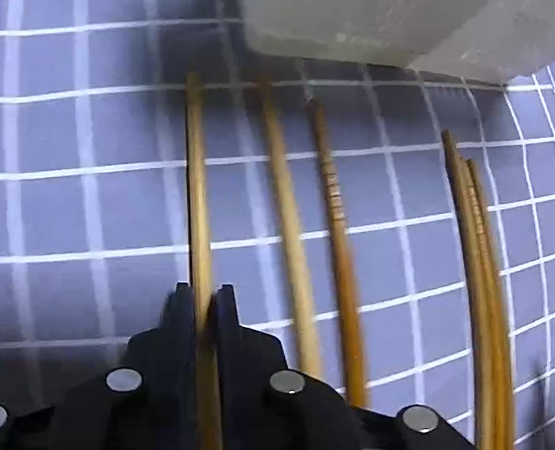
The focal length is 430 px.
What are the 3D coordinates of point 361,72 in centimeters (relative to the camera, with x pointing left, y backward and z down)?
(-3.6, -16.5, -6.1)

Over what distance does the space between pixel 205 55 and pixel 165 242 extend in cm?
7.1

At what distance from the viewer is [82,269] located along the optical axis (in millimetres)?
128

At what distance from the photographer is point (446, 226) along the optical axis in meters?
0.167

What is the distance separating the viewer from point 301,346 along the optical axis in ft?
0.476

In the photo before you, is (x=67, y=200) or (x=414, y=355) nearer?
(x=67, y=200)

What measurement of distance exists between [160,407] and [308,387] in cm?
3.1

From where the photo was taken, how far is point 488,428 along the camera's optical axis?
162 millimetres

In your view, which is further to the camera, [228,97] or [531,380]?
[531,380]

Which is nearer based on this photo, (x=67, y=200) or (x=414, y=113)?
(x=67, y=200)

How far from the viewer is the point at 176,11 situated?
0.148 meters

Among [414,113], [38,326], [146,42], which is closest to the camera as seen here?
[38,326]

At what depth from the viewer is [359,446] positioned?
0.071m

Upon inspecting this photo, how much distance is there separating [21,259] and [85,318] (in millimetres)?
29

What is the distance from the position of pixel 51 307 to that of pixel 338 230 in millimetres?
102

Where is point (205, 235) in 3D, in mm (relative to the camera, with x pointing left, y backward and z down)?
(24, -141, 4)

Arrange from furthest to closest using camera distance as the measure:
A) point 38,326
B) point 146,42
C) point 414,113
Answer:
point 414,113
point 146,42
point 38,326

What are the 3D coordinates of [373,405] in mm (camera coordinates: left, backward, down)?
(-39, -150, 68)

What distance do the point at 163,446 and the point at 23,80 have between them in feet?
0.433

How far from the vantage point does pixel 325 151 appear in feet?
0.511

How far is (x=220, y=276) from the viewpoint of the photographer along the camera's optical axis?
0.141m

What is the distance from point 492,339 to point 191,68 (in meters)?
0.166

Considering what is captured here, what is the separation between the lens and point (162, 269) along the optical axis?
0.136 metres
